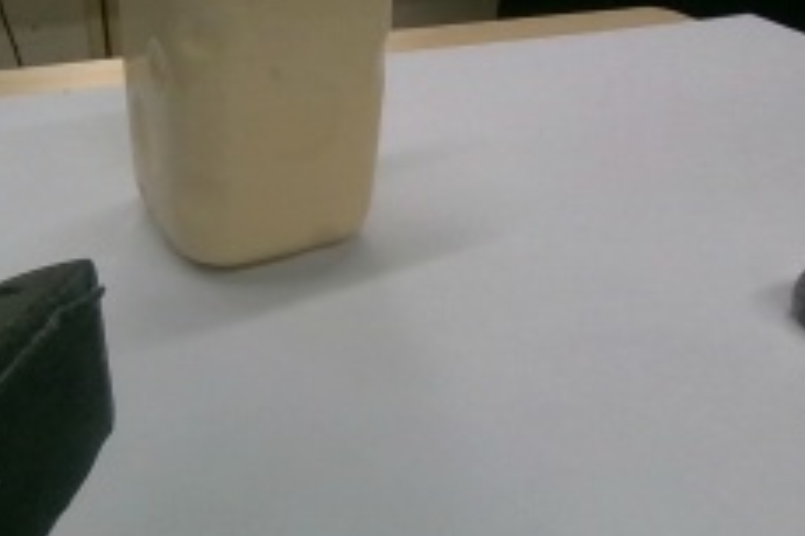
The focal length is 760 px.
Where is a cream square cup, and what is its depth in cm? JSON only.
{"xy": [253, 47], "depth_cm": 24.1}
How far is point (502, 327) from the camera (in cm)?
27.6
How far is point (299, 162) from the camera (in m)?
0.274
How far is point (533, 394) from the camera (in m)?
0.248
